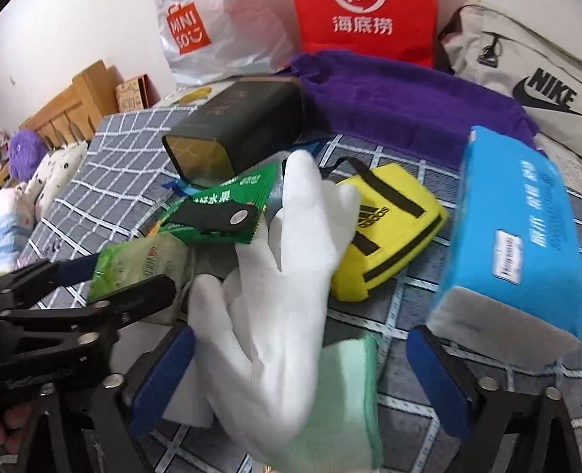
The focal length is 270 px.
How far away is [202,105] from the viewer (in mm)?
219

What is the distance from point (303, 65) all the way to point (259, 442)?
16.71 inches

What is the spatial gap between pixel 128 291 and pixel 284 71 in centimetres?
34.8

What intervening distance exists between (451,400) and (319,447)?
0.066 metres

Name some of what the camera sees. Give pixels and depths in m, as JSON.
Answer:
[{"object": "mint cloth", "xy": [346, 398], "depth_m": 0.105}, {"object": "white glove", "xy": [277, 294], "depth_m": 0.118}]

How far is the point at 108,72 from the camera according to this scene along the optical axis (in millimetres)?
629

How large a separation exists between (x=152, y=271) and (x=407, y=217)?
158 mm

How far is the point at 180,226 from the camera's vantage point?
159mm

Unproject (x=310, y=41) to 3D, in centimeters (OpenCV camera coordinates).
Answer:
(3.2, -34.5, 37.8)

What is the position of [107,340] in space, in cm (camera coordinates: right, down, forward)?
(-7.1, 3.9, 7.9)

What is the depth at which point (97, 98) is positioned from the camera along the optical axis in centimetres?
63.3

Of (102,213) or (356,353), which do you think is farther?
(102,213)

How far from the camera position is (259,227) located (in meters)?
0.133

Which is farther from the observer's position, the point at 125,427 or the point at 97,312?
the point at 97,312

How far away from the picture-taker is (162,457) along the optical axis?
10.1 centimetres

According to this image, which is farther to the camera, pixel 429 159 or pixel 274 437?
pixel 429 159

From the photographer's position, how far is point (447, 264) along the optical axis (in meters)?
0.126

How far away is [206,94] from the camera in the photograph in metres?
0.408
